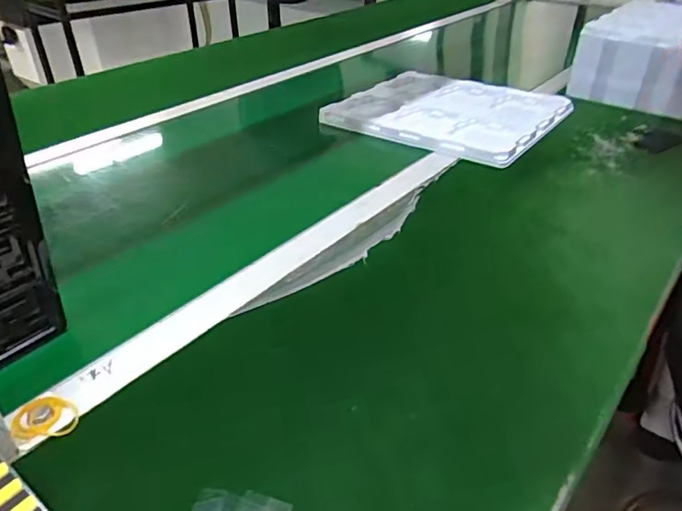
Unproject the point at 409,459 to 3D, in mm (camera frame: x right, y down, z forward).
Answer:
(46, 137, 368)

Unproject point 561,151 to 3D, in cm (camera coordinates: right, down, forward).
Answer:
(30.3, -14.2, 75.0)

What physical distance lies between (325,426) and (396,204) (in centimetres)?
31.2

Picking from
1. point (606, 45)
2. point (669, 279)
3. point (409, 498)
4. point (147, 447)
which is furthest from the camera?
point (606, 45)

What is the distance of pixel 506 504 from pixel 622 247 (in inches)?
12.82

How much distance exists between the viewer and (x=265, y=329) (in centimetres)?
45.3

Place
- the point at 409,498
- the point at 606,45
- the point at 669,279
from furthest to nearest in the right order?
the point at 606,45 → the point at 669,279 → the point at 409,498

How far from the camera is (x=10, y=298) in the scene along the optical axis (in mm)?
415

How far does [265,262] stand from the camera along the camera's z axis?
21.50 inches

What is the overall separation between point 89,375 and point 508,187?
509mm

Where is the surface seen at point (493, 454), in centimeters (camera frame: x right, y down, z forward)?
(10.2, 13.3, 36.6)

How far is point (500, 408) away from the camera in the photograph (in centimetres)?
39.4

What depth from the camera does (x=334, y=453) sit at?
0.371 meters

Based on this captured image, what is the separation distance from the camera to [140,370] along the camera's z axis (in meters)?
0.428

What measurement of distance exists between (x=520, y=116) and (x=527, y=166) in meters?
0.135

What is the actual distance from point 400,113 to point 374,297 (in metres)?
0.445

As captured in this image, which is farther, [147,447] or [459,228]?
[459,228]

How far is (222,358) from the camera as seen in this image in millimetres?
434

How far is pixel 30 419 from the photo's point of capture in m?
0.385

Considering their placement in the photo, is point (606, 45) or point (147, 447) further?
point (606, 45)

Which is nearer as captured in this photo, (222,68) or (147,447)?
(147,447)

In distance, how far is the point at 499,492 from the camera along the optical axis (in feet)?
1.130

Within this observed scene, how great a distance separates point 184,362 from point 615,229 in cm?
46.2
